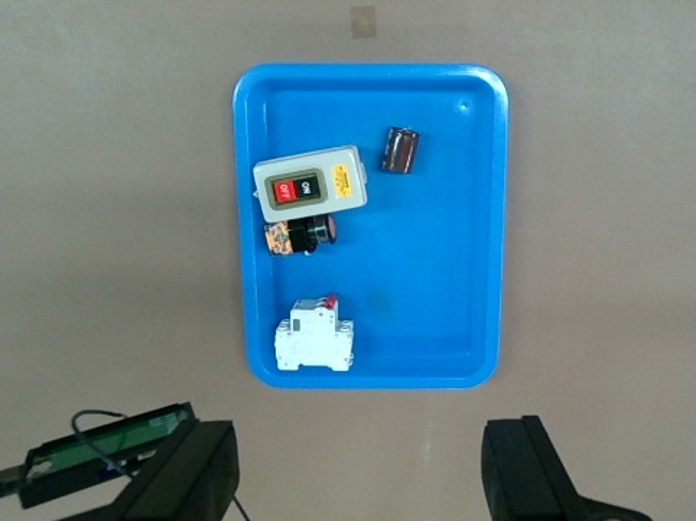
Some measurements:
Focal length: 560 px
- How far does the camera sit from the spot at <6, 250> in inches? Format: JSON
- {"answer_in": 24.6}
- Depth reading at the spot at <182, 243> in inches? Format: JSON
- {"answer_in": 23.9}
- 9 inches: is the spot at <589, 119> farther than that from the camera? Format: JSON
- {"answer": true}
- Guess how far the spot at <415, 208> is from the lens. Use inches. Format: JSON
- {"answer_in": 22.7}
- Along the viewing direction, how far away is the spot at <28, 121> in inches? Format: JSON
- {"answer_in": 23.1}
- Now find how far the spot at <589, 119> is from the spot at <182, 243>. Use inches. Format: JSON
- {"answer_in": 17.3}
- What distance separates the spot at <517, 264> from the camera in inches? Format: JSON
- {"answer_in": 23.0}
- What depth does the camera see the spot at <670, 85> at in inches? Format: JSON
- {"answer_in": 20.6}
